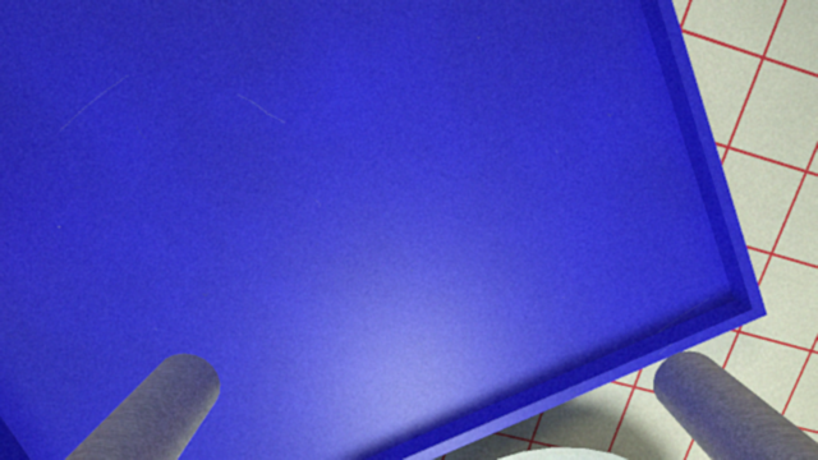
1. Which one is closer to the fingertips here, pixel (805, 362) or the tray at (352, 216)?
the tray
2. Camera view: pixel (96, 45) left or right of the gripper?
left
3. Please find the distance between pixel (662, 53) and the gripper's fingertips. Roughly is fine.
about 16 centimeters
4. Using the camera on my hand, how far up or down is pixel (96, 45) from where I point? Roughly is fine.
up: 8 centimeters
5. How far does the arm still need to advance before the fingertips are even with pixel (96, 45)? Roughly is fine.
about 10 centimeters
